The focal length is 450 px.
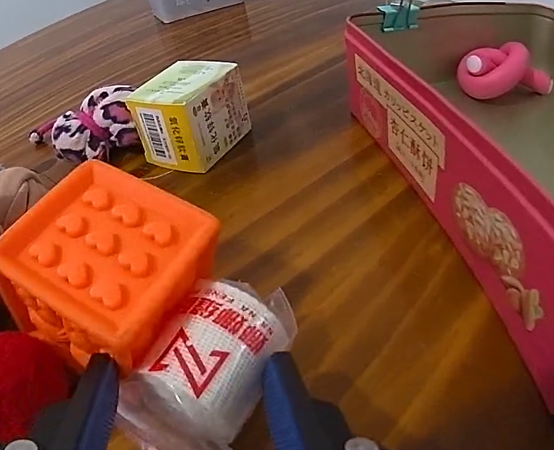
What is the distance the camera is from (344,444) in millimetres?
78

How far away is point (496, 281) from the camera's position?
151 mm

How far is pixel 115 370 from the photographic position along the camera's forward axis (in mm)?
103

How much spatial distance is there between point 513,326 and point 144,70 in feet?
1.173

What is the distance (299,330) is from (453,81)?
0.219 m

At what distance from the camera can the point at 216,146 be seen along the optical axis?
9.50 inches

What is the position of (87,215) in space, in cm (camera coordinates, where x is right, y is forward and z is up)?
(-5.7, 12.6, 0.3)

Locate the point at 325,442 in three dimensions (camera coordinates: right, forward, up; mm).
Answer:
(11, 79, -41)

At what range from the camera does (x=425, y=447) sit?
122 mm

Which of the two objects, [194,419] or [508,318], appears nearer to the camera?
[194,419]

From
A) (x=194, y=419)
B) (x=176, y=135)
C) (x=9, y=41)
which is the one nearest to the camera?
(x=194, y=419)

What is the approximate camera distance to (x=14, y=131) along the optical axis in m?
0.330

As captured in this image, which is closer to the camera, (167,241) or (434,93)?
(167,241)

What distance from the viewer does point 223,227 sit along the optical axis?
0.672 feet

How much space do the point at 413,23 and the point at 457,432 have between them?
0.230 metres

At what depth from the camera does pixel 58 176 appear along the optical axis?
0.261 meters

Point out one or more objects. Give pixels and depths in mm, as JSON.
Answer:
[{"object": "orange embossed cube", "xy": [109, 258], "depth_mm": 117}, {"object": "open pink tin", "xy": [489, 207], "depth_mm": 145}, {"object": "red pompom", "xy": [12, 385], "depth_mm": 113}, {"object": "yellow carton", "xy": [191, 115], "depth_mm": 216}]

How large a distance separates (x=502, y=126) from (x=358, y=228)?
12.7 centimetres
